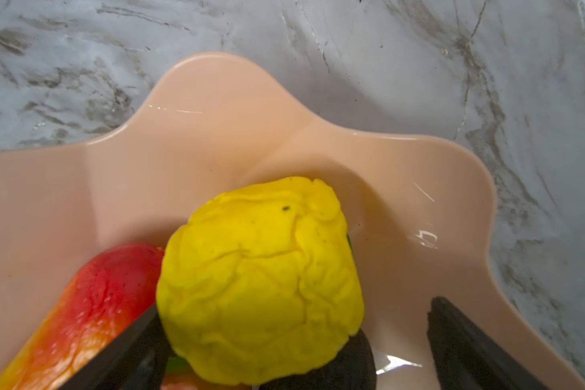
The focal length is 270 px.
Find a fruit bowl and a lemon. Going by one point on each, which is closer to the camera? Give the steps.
Fruit bowl: at (24, 212), depth ≈ 9.8 cm
Lemon: at (261, 302), depth ≈ 7.6 cm
Depths: 7.6 < 9.8
Answer: lemon
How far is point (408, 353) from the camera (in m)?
0.134
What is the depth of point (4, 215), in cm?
9.4
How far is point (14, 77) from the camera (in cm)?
15.1
